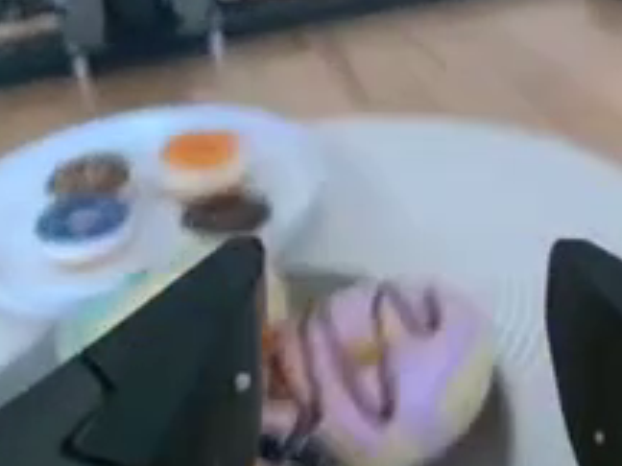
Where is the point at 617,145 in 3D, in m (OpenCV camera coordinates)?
(0.164, -0.048, 0.497)

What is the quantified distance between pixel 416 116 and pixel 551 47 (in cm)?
13.7

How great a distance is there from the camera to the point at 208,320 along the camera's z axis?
0.284ft

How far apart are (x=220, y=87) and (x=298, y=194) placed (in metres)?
0.211

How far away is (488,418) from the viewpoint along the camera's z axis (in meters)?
0.298

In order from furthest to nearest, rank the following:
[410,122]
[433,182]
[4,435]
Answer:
[410,122] → [433,182] → [4,435]

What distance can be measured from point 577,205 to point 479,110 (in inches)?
5.21

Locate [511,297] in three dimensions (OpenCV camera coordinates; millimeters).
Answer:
(82, 26, 389)

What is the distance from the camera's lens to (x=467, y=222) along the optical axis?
17.45 inches

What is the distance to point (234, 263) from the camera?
97mm

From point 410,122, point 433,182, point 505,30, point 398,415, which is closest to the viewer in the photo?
point 398,415

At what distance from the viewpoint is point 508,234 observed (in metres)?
0.430

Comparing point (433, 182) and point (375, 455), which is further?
point (433, 182)

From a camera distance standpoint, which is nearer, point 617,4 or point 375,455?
point 375,455

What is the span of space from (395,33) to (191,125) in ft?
0.700

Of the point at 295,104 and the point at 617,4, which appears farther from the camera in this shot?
the point at 617,4

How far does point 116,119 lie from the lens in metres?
0.566

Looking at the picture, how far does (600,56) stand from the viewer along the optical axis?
61.1cm

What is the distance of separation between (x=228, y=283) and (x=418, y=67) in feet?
1.840

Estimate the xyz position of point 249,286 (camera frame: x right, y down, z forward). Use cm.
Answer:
(-0.6, 0.5, 9.6)

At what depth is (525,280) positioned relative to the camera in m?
0.398

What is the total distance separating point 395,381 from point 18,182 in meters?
0.309

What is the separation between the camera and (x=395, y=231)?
0.447 metres
